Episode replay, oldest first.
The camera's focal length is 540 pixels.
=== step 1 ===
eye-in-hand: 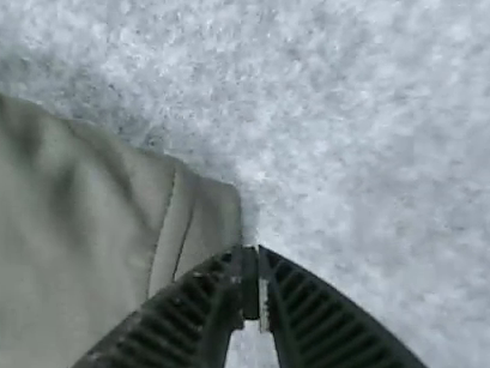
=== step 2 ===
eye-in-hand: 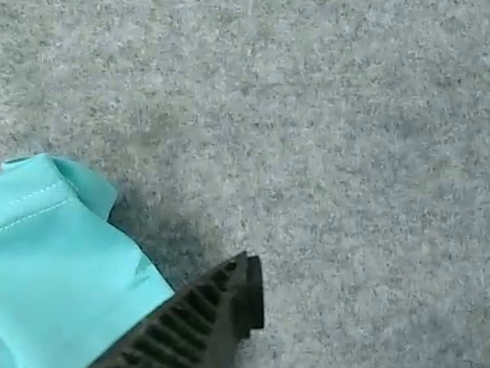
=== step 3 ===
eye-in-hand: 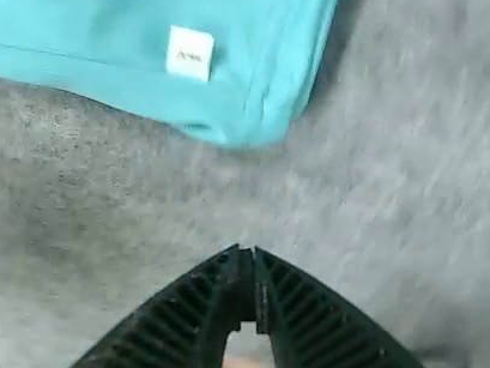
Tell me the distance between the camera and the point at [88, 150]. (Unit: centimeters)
~23.6 cm
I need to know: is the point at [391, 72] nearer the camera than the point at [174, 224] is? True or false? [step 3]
true
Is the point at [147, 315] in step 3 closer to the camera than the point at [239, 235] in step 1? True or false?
true
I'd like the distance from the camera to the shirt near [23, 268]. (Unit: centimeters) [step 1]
~16.6 cm
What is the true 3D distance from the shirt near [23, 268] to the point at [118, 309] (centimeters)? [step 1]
~3.0 cm
